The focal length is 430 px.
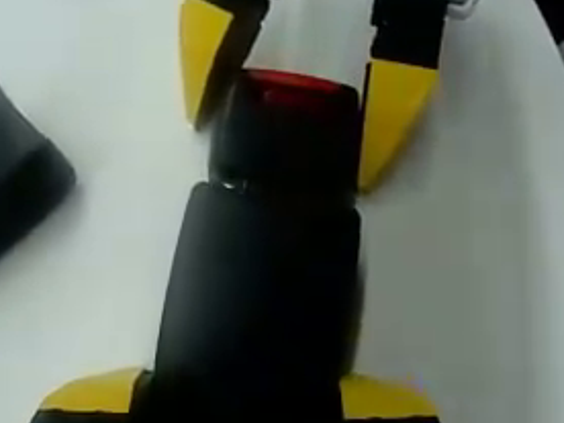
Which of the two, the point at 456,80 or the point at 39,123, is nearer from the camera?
the point at 39,123

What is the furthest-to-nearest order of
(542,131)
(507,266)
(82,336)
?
(542,131) → (507,266) → (82,336)

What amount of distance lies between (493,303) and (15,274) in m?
0.17

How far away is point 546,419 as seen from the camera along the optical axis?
132mm

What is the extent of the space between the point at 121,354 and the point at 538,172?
0.19 m

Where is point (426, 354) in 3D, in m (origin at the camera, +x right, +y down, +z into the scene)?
(0.050, 0.050, 0.139)

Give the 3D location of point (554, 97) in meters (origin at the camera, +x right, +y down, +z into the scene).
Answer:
(0.156, -0.059, 0.204)

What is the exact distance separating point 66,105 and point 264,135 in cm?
9.0

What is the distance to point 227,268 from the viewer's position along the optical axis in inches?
4.66

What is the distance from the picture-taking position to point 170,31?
187mm

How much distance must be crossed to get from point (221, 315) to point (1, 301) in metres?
0.08

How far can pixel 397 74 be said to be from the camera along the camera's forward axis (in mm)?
131

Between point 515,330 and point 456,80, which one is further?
point 456,80

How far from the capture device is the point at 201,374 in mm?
109

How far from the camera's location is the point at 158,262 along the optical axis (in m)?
0.14

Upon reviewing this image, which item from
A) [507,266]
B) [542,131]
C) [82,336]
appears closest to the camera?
[82,336]

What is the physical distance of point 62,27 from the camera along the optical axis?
0.600 feet

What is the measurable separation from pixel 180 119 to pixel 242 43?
0.128ft

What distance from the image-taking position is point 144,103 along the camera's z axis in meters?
0.17

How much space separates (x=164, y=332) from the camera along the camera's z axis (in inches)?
4.58

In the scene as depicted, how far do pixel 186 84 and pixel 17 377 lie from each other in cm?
12.3

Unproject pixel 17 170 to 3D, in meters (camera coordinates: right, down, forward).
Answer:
(-0.089, -0.012, 0.127)

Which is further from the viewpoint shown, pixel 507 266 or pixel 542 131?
pixel 542 131
